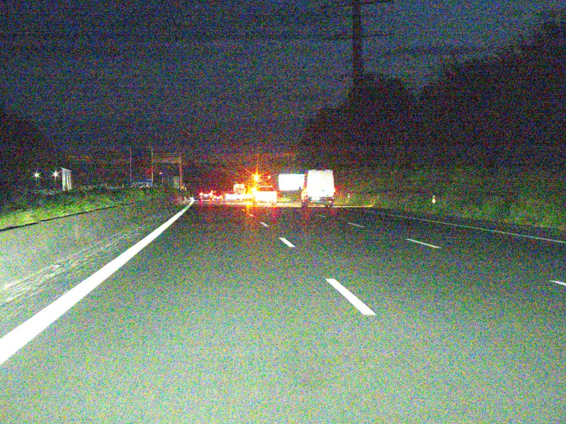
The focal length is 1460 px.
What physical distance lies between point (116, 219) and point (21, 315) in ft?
77.6

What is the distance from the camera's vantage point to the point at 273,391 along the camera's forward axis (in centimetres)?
1069

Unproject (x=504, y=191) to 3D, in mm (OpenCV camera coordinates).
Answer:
(11959, -1091, 79006)

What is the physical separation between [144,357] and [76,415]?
10.1ft

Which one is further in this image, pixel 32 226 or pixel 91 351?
pixel 32 226

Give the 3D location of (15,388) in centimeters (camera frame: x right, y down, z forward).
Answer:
(-198, 130, 1075)

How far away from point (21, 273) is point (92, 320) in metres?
5.57

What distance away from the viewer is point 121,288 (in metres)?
20.7

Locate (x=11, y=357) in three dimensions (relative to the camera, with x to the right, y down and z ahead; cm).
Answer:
(-235, 125, 1255)

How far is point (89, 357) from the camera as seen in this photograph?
12585mm

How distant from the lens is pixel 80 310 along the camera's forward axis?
1728 cm

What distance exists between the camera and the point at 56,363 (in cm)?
1224

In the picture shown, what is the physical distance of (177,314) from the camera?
54.9 feet

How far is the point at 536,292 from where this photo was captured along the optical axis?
20.4 m

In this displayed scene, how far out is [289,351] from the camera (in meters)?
13.3

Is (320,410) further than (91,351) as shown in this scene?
No

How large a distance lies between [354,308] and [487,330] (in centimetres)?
281

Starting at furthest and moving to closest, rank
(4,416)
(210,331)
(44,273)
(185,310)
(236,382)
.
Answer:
(44,273) > (185,310) > (210,331) > (236,382) > (4,416)

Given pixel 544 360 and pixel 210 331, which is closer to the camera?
pixel 544 360

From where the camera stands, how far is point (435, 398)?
10.4m

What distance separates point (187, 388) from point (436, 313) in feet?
22.4

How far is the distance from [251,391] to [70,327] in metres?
4.95

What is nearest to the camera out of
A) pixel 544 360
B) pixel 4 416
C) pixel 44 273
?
pixel 4 416
